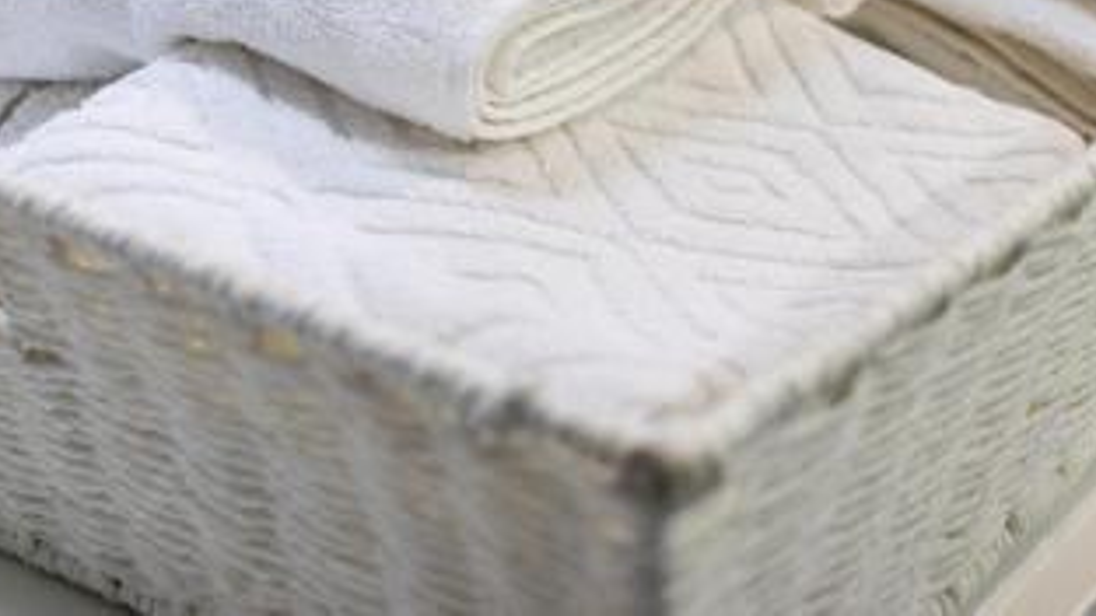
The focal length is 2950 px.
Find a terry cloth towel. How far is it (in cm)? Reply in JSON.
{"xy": [569, 211], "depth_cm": 82.0}
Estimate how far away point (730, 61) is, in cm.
90.7
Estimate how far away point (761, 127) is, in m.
0.877
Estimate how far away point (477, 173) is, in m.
0.825
